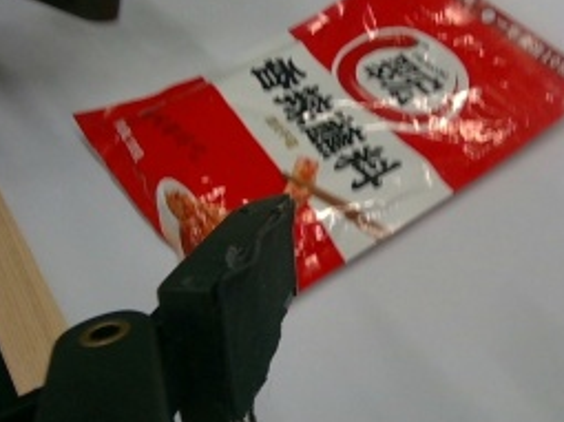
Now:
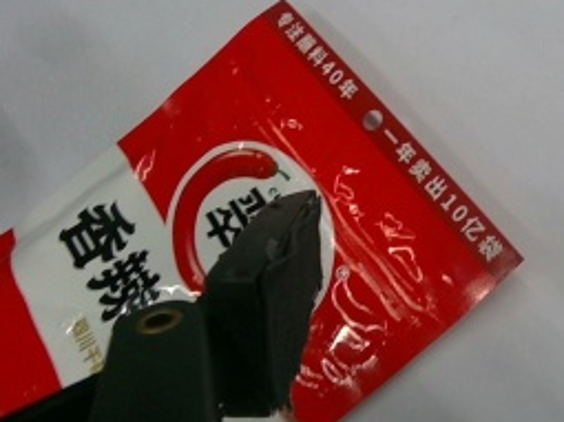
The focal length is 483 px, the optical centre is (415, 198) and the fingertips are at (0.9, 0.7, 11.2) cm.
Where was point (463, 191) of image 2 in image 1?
[555, 47]
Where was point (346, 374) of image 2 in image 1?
[477, 148]
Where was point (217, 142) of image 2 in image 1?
[370, 29]
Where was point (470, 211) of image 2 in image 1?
[561, 58]
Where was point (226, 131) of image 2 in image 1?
[377, 23]
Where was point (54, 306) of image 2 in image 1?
[250, 108]
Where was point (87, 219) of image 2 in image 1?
[271, 66]
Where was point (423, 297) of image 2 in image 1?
[529, 107]
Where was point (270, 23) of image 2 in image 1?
out of view
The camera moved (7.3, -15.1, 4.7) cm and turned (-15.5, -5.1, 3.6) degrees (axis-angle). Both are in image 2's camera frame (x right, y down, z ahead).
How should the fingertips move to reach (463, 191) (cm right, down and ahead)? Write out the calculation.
Same point in image 1: (555, 47)
Lens distortion: small
With the camera's turn undone = (555, 47) rotated by (15.5, 5.1, -3.6) degrees = (611, -134)
Shift in y = -134 − 191 = -325 px
Pixels from centre = -134 − 198 = -332 px
Depth = (focal length × move down − pixels from centre × move ahead) / shift = (483 × (-15.1) − (-332) × 4.7) / (-325) = (-7293.3 − (-1560.4)) / (-325) = -5732.9 / (-325) = 17.6 cm
Right of the camera = (x − centre x) × depth / focal length = (463 − 415) × 17.6 / 483 = 1.7 cm
Down from the camera = (y − centre y) × depth / focal length = (191 − 198) × 17.6 / 483 = -0.3 cm
From the fingertips = (right, down, depth) − fingertips = (1.7, -0.3, 17.6) − (0.9, 0.7, 11.2) = (0.8, -1.0, 6.4) cm
Would closing now pinch that exact spot? no
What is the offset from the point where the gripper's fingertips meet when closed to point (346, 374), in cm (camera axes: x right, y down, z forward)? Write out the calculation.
Same point in image 1: (477, 148)
Lens distortion: small
With the camera's turn undone = (477, 148) rotated by (15.5, 5.1, -3.6) degrees = (520, 1)
Shift in y = 1 − 374 = -373 px
Pixels from centre = 1 − 198 = -197 px
Depth = (focal length × move down − pixels from centre × move ahead) / shift = (483 × (-15.1) − (-197) × 4.7) / (-373) = (-7293.3 − (-925.9)) / (-373) = -6367.4 / (-373) = 17.1 cm
Right of the camera = (x − centre x) × depth / focal length = (346 − 415) × 17.1 / 483 = -2.4 cm
Down from the camera = (y − centre y) × depth / focal length = (374 − 198) × 17.1 / 483 = 6.2 cm
From the fingertips = (right, down, depth) − fingertips = (-2.4, 6.2, 17.1) − (0.9, 0.7, 11.2) = (-3.3, 5.5, 5.9) cm
Would closing now pinch that exact spot? no
